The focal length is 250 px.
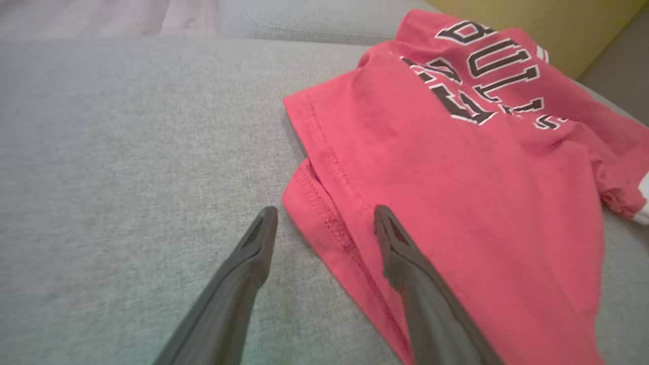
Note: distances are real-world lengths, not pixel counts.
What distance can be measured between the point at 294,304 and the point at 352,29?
19.51 inches

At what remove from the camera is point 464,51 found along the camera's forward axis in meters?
0.222

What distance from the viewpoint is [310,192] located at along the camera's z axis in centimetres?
12.8

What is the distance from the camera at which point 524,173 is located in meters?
0.155

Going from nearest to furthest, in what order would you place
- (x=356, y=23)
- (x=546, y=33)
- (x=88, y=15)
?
1. (x=356, y=23)
2. (x=546, y=33)
3. (x=88, y=15)

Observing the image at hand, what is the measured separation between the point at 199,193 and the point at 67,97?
0.123 meters

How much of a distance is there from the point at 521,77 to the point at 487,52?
40mm

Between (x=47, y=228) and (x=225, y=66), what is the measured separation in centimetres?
16.4

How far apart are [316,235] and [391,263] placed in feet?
0.136

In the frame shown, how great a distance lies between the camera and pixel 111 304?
88 millimetres

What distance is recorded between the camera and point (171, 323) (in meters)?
0.088

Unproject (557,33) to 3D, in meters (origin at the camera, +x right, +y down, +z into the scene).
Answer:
(0.505, -0.348, 0.505)

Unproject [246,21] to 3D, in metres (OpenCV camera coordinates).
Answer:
(-0.138, -0.304, 0.428)

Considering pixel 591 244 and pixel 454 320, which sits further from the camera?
pixel 591 244

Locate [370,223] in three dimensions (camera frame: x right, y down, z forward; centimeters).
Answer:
(2.2, 1.4, 11.8)

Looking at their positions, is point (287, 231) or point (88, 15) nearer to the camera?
point (287, 231)

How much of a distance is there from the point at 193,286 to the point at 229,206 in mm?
39

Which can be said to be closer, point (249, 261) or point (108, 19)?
point (249, 261)

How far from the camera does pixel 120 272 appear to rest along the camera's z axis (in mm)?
94

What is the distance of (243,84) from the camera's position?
0.611ft

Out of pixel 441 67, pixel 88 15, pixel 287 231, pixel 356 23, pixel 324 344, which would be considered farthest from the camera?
pixel 88 15

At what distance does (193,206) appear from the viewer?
0.116 m

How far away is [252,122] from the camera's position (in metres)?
0.159
